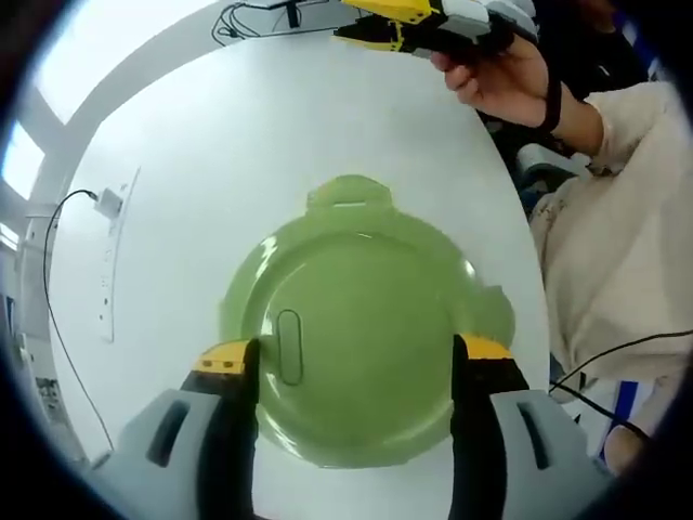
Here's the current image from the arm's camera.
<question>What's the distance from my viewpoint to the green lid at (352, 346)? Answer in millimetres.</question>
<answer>116 mm</answer>
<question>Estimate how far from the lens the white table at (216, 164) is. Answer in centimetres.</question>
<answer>23.9 cm</answer>
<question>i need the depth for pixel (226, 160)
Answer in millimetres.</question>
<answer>239 mm</answer>
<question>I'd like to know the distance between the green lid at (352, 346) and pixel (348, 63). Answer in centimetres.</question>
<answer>41.9 cm</answer>
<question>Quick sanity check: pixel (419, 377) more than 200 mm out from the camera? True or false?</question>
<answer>false</answer>
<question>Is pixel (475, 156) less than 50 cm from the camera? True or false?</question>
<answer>true</answer>
